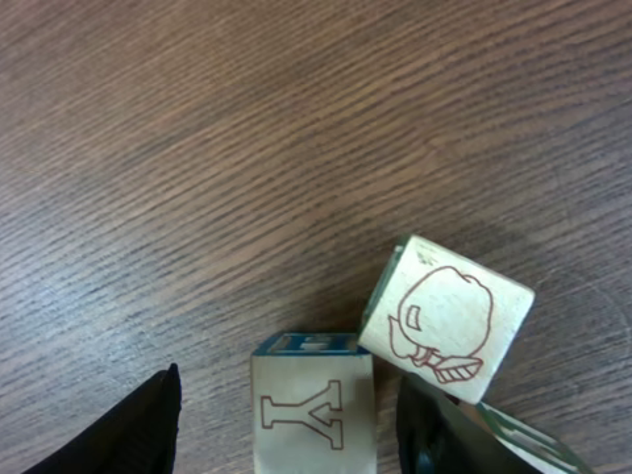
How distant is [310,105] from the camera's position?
0.438 ft

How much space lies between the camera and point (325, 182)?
13.2cm

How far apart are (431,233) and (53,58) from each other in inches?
5.57

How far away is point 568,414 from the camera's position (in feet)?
0.408

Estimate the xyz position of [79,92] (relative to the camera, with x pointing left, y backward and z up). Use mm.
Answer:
(82, -142, 50)

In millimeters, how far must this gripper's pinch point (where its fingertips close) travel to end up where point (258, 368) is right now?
12

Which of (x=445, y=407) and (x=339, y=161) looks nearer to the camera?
(x=445, y=407)

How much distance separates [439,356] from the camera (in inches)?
3.89

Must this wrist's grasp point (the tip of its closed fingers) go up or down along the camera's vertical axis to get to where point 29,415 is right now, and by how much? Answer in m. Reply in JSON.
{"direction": "down", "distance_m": 0.028}

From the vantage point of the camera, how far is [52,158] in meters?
0.143

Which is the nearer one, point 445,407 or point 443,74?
point 445,407

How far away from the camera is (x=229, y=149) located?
136 millimetres

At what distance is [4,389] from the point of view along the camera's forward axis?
0.469ft

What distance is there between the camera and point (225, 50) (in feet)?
0.448

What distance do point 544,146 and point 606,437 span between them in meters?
0.083

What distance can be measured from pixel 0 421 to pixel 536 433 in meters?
0.173

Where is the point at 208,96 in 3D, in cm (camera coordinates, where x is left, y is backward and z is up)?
(3.5, -13.7, 4.6)

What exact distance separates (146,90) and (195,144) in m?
0.026

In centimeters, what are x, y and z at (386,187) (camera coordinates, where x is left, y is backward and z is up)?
(-2.1, -13.1, 1.5)

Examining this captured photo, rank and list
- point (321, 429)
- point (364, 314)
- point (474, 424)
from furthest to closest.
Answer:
point (364, 314) > point (321, 429) > point (474, 424)

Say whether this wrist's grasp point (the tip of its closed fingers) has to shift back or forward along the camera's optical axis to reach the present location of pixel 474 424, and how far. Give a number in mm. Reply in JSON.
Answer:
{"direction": "back", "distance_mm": 24}

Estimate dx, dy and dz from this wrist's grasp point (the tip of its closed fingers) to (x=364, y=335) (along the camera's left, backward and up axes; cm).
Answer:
(-1.8, -0.7, 1.2)

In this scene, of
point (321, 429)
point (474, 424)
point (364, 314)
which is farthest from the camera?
point (364, 314)

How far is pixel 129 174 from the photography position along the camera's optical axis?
0.139m

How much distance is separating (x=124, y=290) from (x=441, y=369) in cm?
10.2

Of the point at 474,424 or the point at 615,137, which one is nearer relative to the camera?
the point at 474,424

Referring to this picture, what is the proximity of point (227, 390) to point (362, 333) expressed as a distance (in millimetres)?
58
